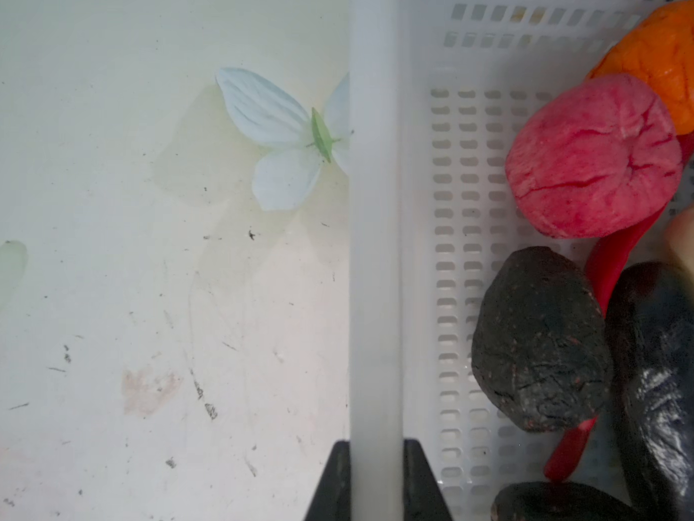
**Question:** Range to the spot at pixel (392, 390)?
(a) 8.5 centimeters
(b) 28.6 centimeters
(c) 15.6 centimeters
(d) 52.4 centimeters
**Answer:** (a) 8.5 centimeters

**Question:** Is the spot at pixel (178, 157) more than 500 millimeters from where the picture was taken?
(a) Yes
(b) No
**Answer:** (b) No

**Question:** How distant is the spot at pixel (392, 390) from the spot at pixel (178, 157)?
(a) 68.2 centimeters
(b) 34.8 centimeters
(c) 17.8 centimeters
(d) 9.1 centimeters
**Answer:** (c) 17.8 centimeters

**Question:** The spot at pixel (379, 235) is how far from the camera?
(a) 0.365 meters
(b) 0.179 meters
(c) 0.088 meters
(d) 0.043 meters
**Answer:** (c) 0.088 meters

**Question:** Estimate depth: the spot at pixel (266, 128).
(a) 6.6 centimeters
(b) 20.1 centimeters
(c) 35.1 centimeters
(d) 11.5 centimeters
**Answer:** (b) 20.1 centimeters

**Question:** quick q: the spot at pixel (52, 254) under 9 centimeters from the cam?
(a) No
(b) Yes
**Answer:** (a) No

